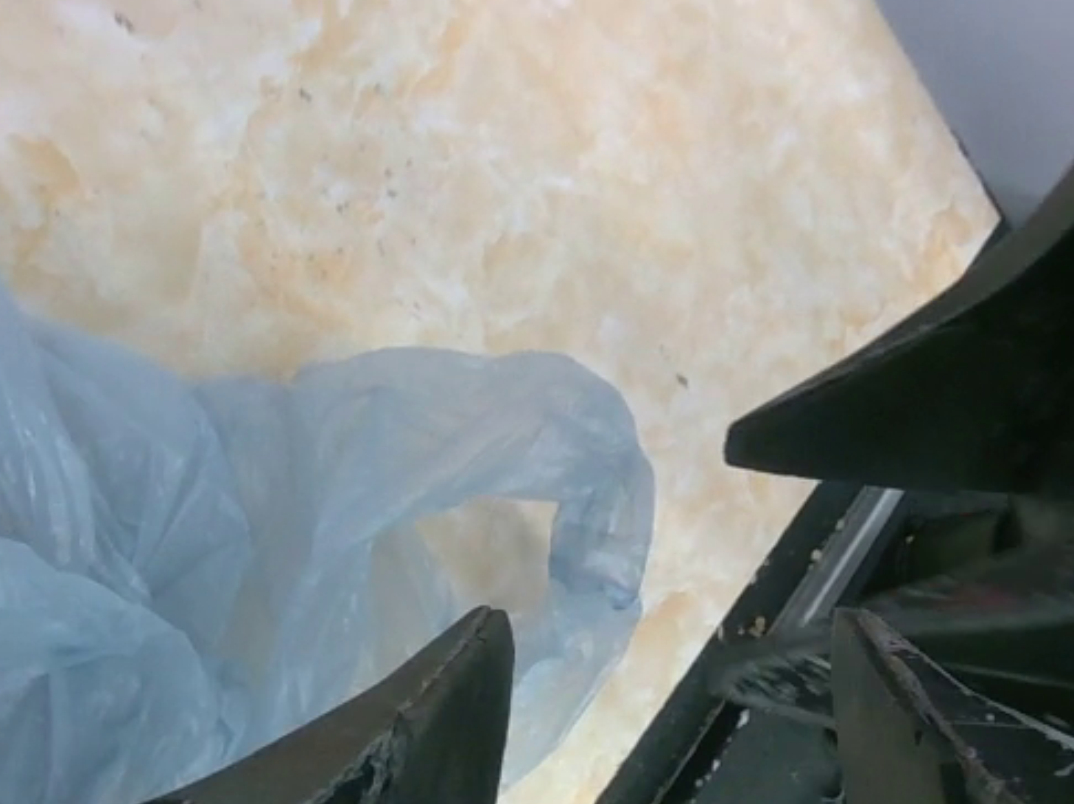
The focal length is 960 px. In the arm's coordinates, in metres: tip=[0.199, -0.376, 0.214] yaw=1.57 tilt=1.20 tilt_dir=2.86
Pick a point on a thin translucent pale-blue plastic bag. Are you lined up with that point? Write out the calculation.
Thin translucent pale-blue plastic bag: at (182, 590)
Where the gripper would land, going straight down: (302, 690)
Error right in the picture ≈ -0.046 m
Error up in the picture ≈ 0.021 m
Picture right, in the arm's axes = (cos(yaw), sin(yaw)) = (cos(1.57), sin(1.57)) = (0.001, 1.000)
Picture up, in the arm's axes = (-sin(yaw), cos(yaw)) = (-1.000, 0.001)
Move = error right * picture right + error up * picture up = -0.046 * (0.001, 1.000) + 0.021 * (-1.000, 0.001) = (-0.021, -0.046) m
Goal = tip + move = (0.199, -0.376) + (-0.021, -0.046) = (0.178, -0.422) m
Length of the move = sqrt((-0.021)^2 + (-0.046)^2) = 0.051 m
Lined up (within 0.02 m)? 0.051 >= 0.02, so no
